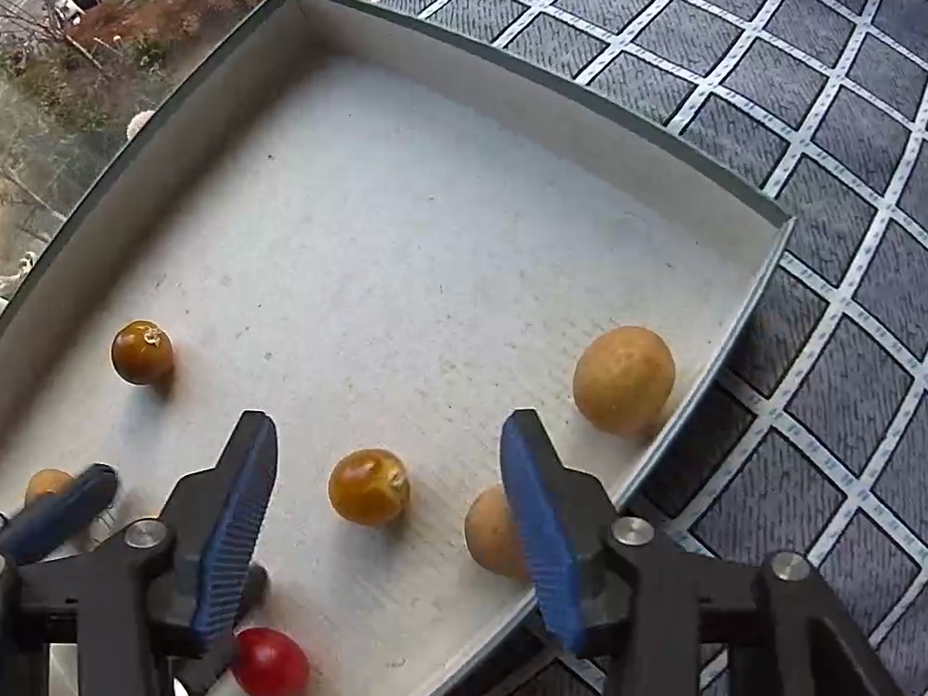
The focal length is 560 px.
In image coordinates, must the orange tomato @ (367, 487) move up or down to reach the white shallow box @ (778, 223)?
Answer: up
To bring the red tomato @ (268, 663) to the white shallow box @ (778, 223), should the robot move it toward the left or the right side of the image?
Answer: right
Fingers open to 0.01 metres. Is the orange tomato @ (367, 487) too wide for them?
Answer: Yep.
To put the orange tomato @ (367, 487) where the white shallow box @ (778, 223) is, should it go right or left in the photo?
Answer: right
relative to the orange tomato @ (367, 487), is the red tomato @ (268, 663) down or up in the photo
Answer: down
